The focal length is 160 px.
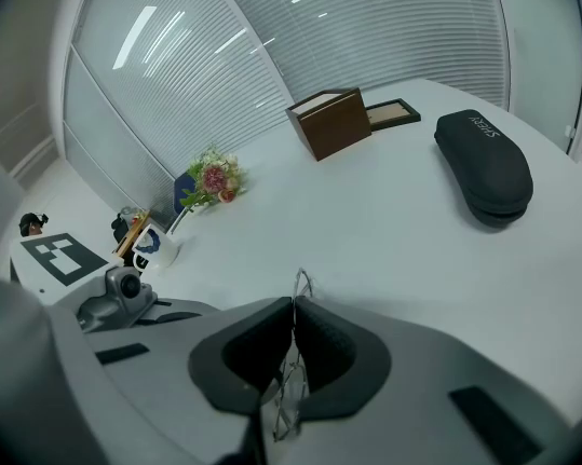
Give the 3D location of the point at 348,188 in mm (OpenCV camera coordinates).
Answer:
(80, -61, 216)

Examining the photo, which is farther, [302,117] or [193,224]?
[193,224]

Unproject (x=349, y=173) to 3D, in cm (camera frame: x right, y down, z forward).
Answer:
(9.1, -9.1, 23.4)

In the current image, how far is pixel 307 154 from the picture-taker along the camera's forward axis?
345 mm

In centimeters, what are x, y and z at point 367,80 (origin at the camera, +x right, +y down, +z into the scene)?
(31.0, -60.8, 46.1)

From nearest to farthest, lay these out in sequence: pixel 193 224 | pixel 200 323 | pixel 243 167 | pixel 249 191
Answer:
pixel 200 323 → pixel 249 191 → pixel 193 224 → pixel 243 167

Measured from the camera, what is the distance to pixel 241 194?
37.8 centimetres

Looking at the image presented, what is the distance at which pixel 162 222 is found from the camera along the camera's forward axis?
72.65 inches

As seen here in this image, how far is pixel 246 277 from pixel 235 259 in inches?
1.78

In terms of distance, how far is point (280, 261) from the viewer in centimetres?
19.8

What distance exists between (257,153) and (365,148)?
407 millimetres

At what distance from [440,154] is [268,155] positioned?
1.425ft

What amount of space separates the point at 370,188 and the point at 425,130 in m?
0.18

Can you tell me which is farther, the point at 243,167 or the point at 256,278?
the point at 243,167

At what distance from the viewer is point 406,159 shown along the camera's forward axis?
192 mm

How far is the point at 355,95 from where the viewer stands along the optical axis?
0.711ft

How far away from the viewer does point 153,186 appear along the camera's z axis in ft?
4.19

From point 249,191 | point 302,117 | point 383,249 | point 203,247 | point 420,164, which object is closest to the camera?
point 383,249

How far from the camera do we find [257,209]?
0.30 meters

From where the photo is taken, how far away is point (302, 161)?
33.4 cm

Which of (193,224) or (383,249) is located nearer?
(383,249)

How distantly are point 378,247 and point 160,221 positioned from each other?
2495 millimetres

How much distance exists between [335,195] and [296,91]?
2.138 ft
